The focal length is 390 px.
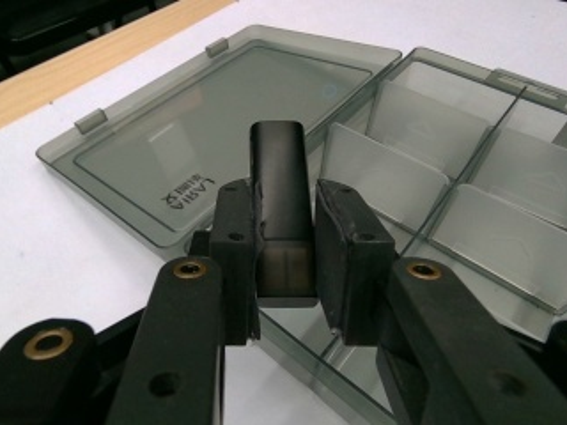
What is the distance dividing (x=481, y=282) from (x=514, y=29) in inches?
10.70

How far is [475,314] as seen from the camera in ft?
0.209

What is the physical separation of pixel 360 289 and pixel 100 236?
0.161 meters

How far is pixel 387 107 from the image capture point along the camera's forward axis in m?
0.220

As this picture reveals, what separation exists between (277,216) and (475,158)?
127 millimetres

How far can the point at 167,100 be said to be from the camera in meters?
0.258

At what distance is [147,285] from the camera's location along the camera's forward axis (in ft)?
0.586

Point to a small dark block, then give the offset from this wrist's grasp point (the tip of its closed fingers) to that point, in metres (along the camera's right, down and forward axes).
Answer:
[280, 186], offset (-0.003, -0.009, -0.009)

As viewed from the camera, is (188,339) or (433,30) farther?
(433,30)

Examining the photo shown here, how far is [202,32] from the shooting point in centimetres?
32.9

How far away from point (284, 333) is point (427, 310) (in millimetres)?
69

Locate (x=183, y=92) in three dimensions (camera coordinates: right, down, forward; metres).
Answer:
(-0.070, -0.084, 0.265)

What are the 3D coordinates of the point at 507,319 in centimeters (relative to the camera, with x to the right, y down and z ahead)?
(9.7, 4.7, 17.3)

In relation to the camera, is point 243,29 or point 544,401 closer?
point 544,401

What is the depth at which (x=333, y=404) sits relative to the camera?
14.6cm

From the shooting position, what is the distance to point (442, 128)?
0.207 metres

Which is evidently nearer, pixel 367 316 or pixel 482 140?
pixel 367 316

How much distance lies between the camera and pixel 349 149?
192mm
